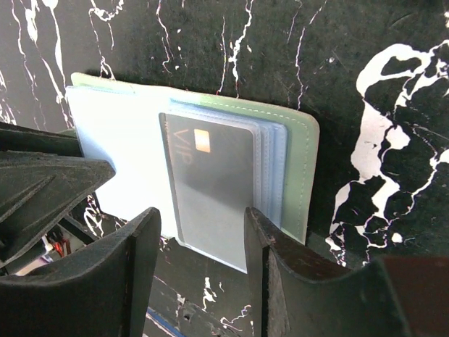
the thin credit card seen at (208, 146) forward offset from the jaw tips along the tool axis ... 24mm
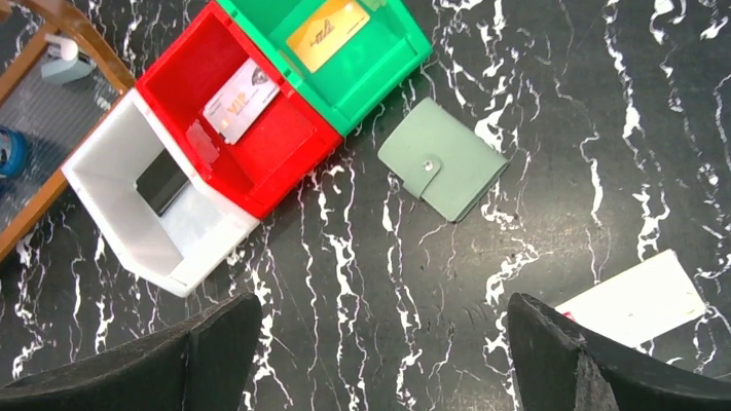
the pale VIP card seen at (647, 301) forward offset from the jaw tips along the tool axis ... 109mm
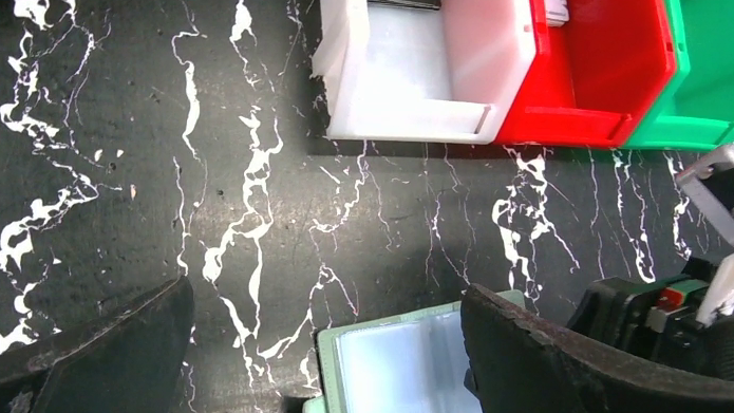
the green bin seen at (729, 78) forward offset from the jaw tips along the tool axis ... 262mm
